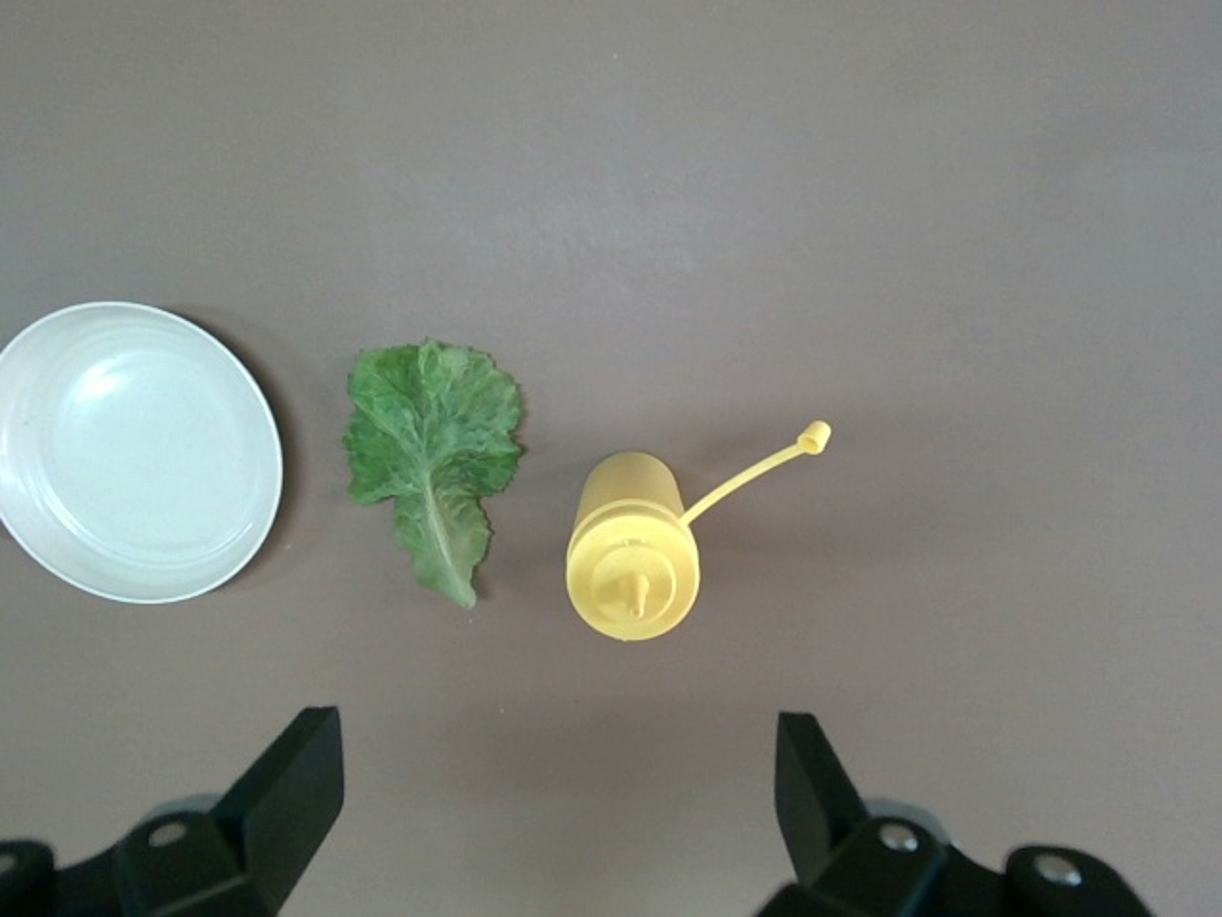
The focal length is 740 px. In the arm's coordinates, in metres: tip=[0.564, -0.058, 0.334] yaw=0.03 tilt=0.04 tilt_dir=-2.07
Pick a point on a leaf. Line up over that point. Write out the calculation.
Leaf: at (434, 461)
Spot straight below the gripper: (596, 535)
Error right in the image: about -0.110 m
Error up in the image: about 0.012 m
Image right, in the arm's axes = (cos(yaw), sin(yaw)) = (cos(0.03), sin(0.03)) = (1.000, 0.030)
Image up, in the arm's axes = (-sin(yaw), cos(yaw)) = (-0.030, 1.000)
Move = error right * image right + error up * image up = -0.110 * (1.000, 0.030) + 0.012 * (-0.030, 1.000) = (-0.110, 0.009) m
Target = tip + move = (0.564, -0.058) + (-0.110, 0.009) = (0.454, -0.049) m
Length of the move = sqrt((-0.110)^2 + 0.009^2) = 0.110 m
Already lined up (within 0.02 m)? 0.110 >= 0.02, so no
